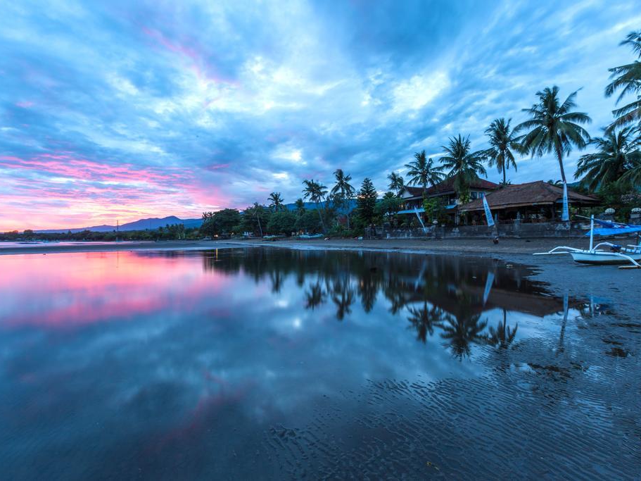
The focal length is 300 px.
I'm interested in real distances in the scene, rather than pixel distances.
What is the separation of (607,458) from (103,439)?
4442 millimetres

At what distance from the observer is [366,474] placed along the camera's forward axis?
2.39 metres

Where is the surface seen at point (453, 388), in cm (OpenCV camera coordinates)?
(164, 184, 383)

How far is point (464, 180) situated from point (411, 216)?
9394 millimetres

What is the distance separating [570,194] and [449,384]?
34346mm

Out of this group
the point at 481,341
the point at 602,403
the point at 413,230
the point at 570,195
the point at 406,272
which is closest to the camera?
the point at 602,403

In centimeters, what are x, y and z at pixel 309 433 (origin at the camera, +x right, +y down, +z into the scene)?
(-11, 187, 293)

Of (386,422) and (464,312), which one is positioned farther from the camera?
(464,312)

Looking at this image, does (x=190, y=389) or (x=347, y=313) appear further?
(x=347, y=313)

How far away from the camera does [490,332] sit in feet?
19.6

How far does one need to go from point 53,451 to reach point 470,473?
142 inches

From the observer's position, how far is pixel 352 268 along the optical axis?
1711 cm

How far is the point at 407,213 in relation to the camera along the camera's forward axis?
48.5 m

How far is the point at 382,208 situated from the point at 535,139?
2055 cm

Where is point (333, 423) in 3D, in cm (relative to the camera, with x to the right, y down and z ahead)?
(12, 187, 309)

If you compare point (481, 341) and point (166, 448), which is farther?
point (481, 341)

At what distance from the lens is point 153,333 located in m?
6.11

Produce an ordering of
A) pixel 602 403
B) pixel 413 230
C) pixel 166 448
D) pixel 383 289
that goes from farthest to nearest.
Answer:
pixel 413 230 → pixel 383 289 → pixel 602 403 → pixel 166 448

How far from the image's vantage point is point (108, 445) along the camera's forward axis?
2.72 m

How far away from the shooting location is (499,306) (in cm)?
789

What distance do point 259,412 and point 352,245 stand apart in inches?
1503

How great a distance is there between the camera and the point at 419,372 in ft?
14.1

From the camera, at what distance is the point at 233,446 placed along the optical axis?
270 centimetres
